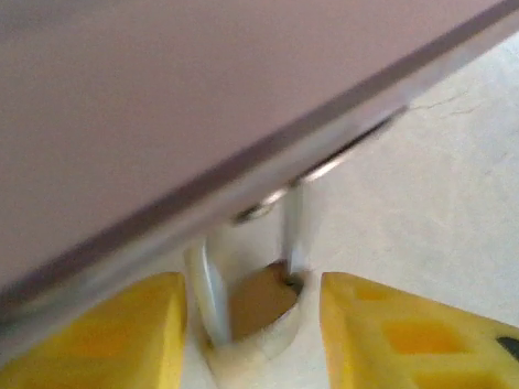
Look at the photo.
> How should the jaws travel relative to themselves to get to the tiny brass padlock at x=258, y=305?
0.2 centimeters right, 1.8 centimeters down, 1.3 centimeters forward
